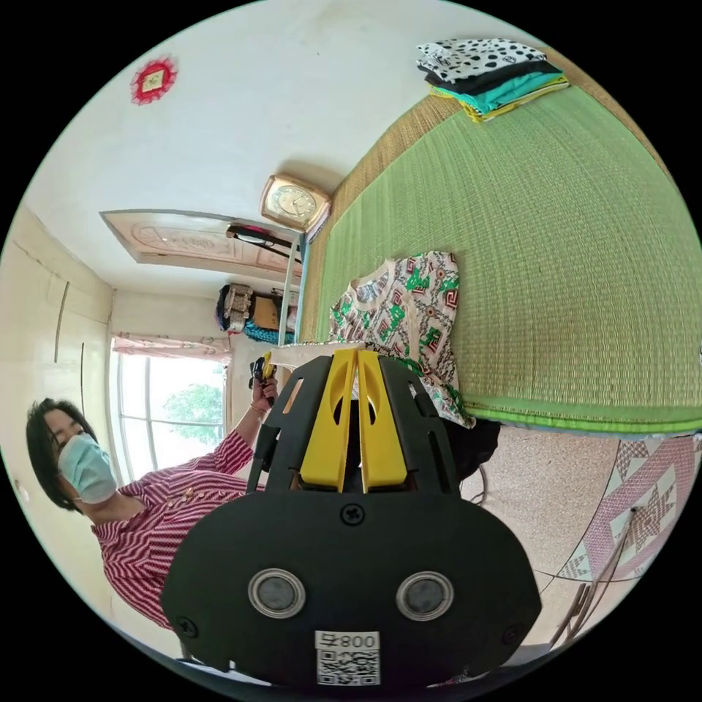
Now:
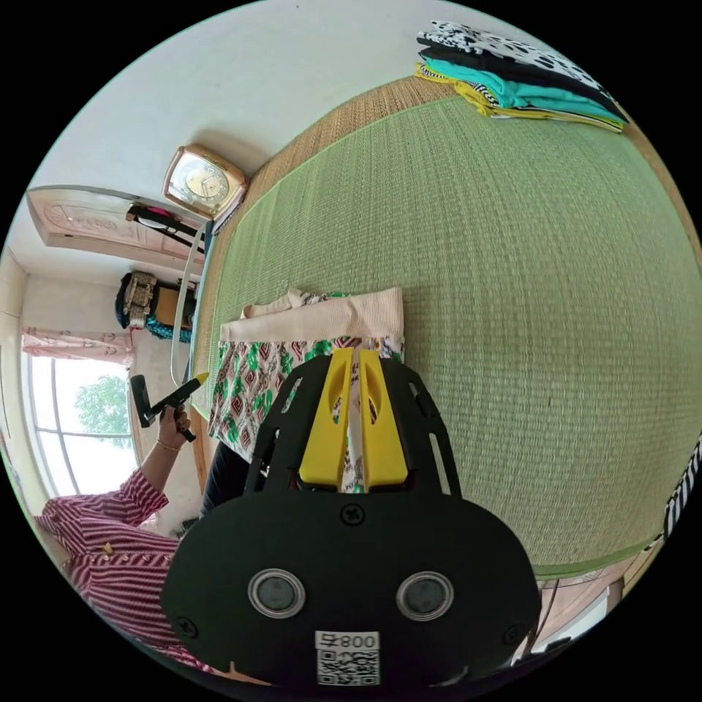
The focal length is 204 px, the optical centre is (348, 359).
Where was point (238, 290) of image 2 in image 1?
[342, 275]
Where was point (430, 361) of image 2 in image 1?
[472, 273]
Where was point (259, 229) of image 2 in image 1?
[352, 231]
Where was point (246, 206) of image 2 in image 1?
[335, 217]
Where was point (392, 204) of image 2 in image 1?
[439, 199]
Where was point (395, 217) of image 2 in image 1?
[442, 206]
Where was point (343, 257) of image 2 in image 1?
[417, 234]
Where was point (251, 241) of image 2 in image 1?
[347, 241]
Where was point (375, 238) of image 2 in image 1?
[434, 220]
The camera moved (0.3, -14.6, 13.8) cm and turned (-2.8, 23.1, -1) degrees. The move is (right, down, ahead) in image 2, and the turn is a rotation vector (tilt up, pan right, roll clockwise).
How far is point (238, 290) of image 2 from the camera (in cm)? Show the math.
Match in image 1: (342, 275)
Lens distortion: too large to triangulate
Depth ≈ 44.8 cm
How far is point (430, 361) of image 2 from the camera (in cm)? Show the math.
Match in image 1: (472, 273)
Lens distortion: too large to triangulate
Depth ≈ 17.5 cm
